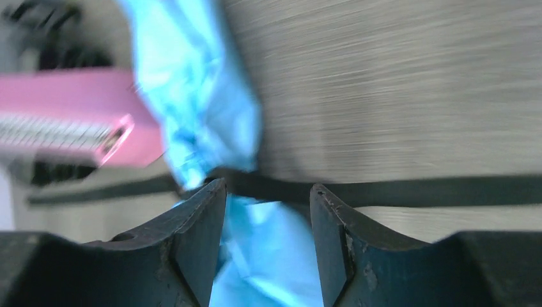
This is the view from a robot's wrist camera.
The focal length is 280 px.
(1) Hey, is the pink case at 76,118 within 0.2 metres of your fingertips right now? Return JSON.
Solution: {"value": false}
